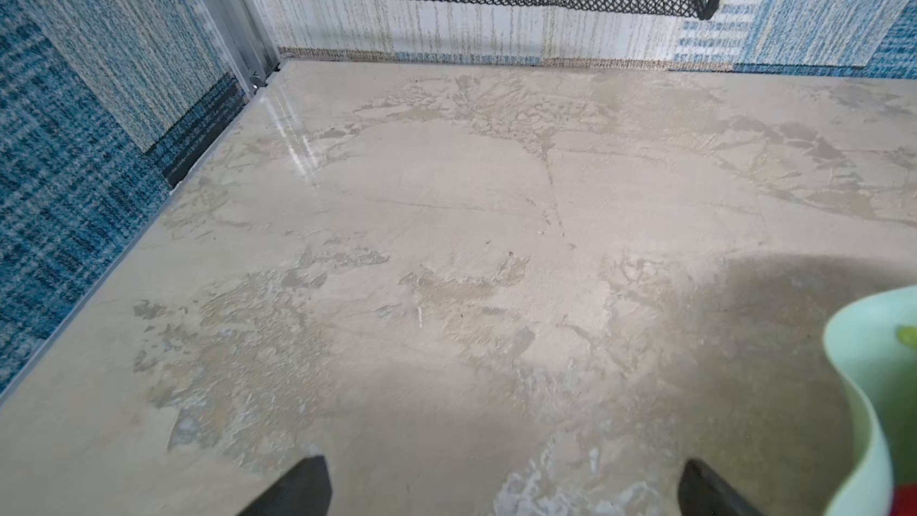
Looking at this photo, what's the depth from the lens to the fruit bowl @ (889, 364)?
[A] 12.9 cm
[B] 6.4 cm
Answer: A
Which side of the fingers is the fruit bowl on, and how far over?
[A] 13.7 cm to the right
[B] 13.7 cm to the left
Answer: A
